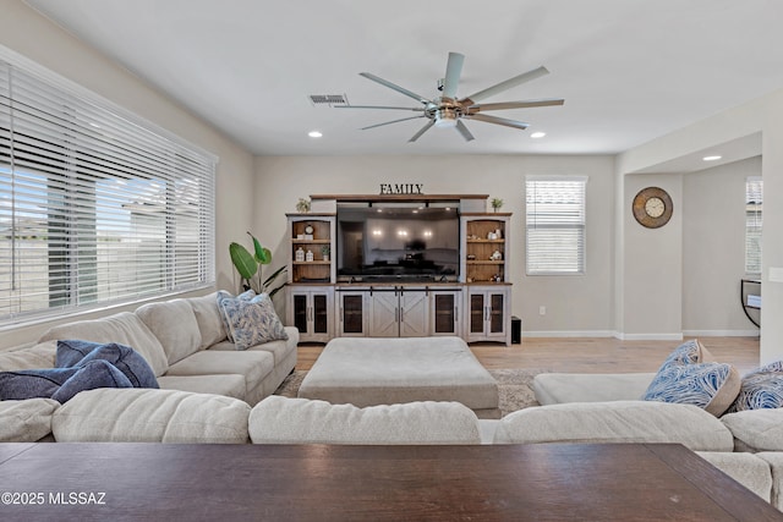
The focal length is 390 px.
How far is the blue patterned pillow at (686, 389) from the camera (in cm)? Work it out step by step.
Opposite edges: (655, 375), (738, 394)
Physical span ≈ 30.8 cm
Apparent span = √((738 − 655)² + (394 − 375)²) = 85 px
Depth = focal length × physical span ÷ apparent span = 390 × 30.8 ÷ 85 = 141.3 cm
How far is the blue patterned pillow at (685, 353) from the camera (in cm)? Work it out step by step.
Opposite edges: (659, 367), (713, 357)
Physical span ≈ 26.9 cm
Apparent span = √((713 − 659)² + (367 − 357)²) = 55 px
Depth = focal length × physical span ÷ apparent span = 390 × 26.9 ÷ 55 = 190.7 cm
